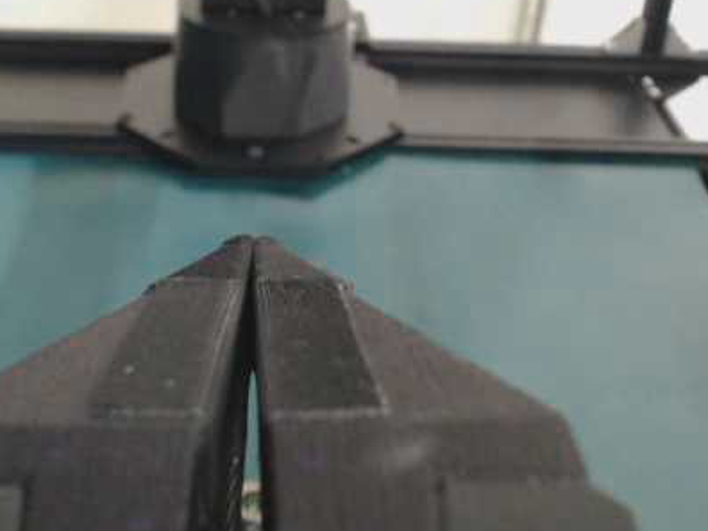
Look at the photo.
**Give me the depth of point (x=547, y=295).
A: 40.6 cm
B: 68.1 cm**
B

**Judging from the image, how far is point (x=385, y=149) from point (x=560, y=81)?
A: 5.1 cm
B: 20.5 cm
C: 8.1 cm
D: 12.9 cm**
B

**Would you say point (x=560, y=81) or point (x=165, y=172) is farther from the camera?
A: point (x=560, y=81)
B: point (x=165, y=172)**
A

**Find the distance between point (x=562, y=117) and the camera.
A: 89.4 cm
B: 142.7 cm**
A

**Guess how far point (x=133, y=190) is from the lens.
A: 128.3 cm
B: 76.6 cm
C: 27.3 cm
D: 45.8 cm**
B

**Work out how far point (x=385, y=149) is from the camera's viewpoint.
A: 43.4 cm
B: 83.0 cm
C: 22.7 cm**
B

